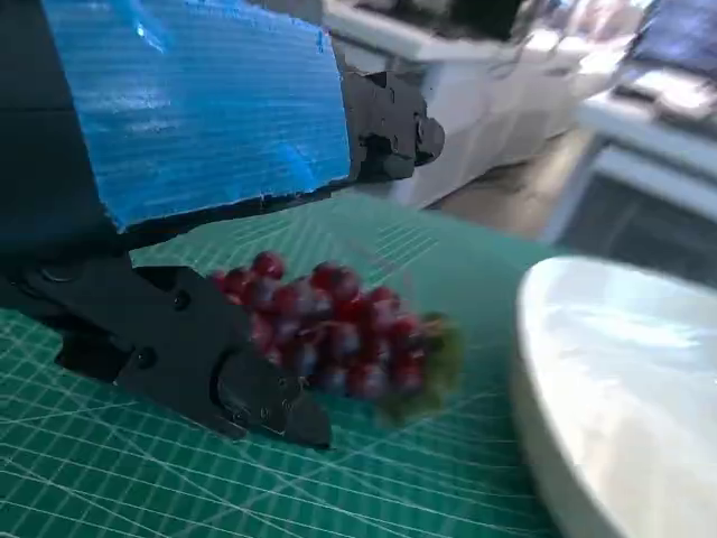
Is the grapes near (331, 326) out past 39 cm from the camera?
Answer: Nope.
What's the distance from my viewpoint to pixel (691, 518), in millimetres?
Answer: 215 mm.
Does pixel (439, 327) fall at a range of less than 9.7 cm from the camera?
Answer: Nope.
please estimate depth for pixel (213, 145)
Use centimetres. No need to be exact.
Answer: 6 cm.
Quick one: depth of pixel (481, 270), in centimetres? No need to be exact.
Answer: 37 cm.
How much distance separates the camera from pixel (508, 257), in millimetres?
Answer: 405 mm.
